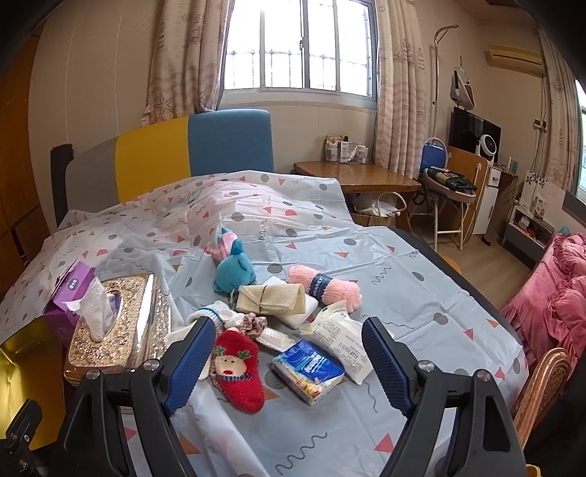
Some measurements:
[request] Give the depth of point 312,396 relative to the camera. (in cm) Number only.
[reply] 21.2
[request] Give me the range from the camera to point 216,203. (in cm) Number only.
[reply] 59.4
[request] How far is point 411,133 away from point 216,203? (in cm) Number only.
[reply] 128.6
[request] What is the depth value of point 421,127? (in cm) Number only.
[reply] 113.7
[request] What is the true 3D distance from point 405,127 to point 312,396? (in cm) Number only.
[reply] 148.6
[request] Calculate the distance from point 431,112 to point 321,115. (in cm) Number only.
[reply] 98.9
